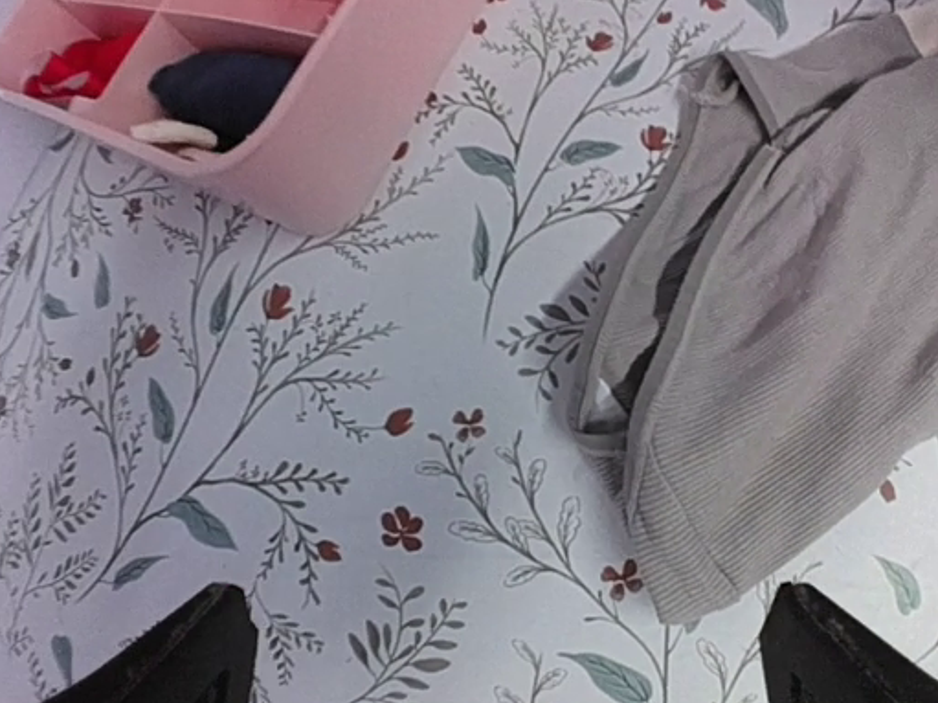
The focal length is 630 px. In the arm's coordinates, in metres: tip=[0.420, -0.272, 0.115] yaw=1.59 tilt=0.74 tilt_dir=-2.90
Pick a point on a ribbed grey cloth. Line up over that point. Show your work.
Ribbed grey cloth: pixel (856, 256)
Where the gripper would land: (574, 551)
Gap right in the image ≈ 0.107 m
Gap up in the image ≈ 0.099 m
Image right, in the arm's axes = (cos(yaw), sin(yaw)) = (cos(1.59), sin(1.59)) = (-0.019, 1.000)
Image up, in the arm's axes = (-sin(yaw), cos(yaw)) = (-1.000, -0.019)
Move = gap right * image right + gap up * image up = 0.107 * (-0.019, 1.000) + 0.099 * (-1.000, -0.019) = (-0.101, 0.105) m
Target = tip + move = (0.420, -0.272) + (-0.101, 0.105) = (0.319, -0.167) m
Distance to move = sqrt((-0.101)^2 + 0.105^2) = 0.146 m
Lined up to begin with (within 0.02 m)? 0.146 >= 0.02, so no
